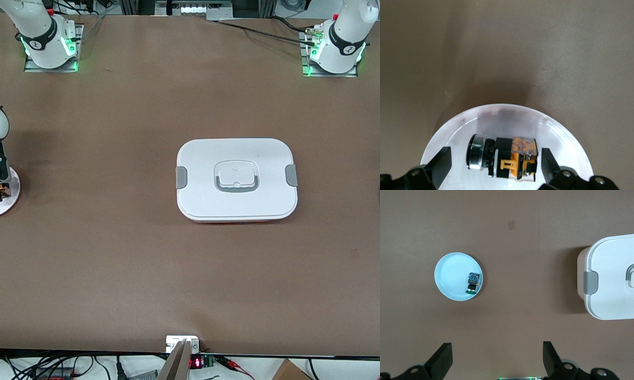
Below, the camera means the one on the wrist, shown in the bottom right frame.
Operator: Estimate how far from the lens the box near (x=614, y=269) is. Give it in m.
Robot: 0.41 m
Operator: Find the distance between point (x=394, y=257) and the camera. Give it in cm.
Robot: 59 cm
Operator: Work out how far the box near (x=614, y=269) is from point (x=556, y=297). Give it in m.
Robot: 0.23 m
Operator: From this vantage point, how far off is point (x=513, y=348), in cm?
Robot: 65 cm
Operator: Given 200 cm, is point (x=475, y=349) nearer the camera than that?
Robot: yes
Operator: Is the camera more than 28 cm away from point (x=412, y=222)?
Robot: yes
